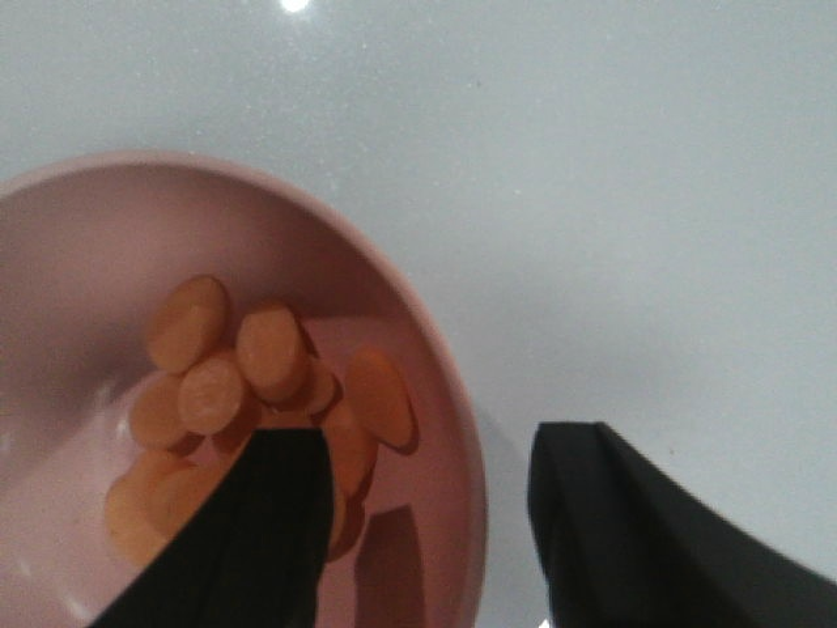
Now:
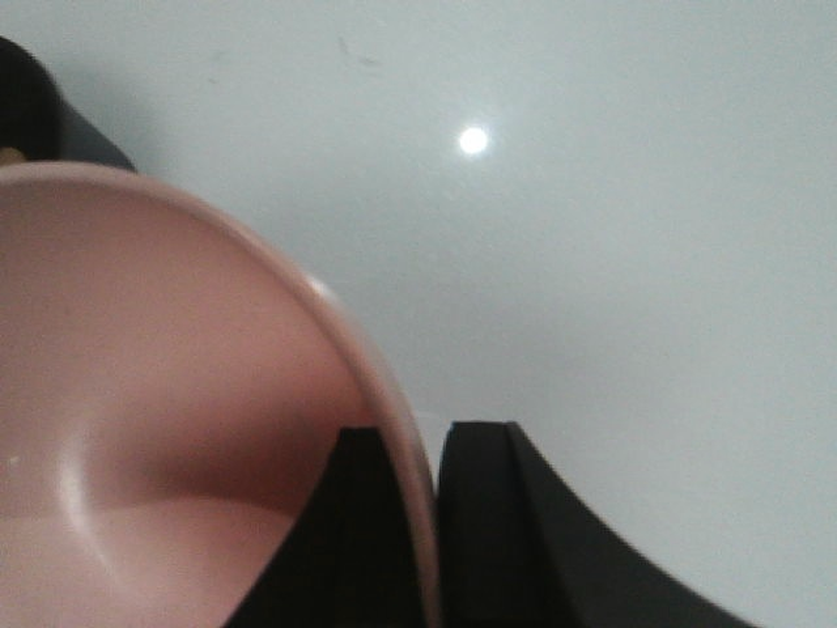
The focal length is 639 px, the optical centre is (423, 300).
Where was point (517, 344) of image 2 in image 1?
[219, 146]
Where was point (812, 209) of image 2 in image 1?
out of view
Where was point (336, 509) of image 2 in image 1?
on the gripper
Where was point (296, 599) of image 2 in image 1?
on the gripper
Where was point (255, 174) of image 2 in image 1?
out of view
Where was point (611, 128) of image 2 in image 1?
out of view
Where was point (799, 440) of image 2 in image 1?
[665, 123]
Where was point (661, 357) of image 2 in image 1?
[436, 81]
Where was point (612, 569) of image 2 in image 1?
on the gripper
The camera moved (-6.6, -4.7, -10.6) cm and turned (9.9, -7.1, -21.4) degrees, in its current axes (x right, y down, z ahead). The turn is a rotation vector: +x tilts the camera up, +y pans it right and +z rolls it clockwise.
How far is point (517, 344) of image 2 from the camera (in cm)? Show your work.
In image 1: (219, 146)
Lens distortion: small
Without the rotation = (219, 146) rotated by (-9.9, 7.1, 21.4) degrees = (353, 214)
Disparity in x = 353 - 517 = -164 px
Pixels from centre = 353 - 423 = -70 px
Depth = (focal length · move right - pixels from centre · move ahead) / disparity = (639 · (-6.6) - (-70) · (-10.6)) / (-164) = (-4217.4 - 742) / (-164) = -4959.4 / (-164) = 30.2 cm
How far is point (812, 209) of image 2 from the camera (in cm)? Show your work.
In image 1: out of view, so can't triangulate
Estimated depth ≈ 30.3 cm
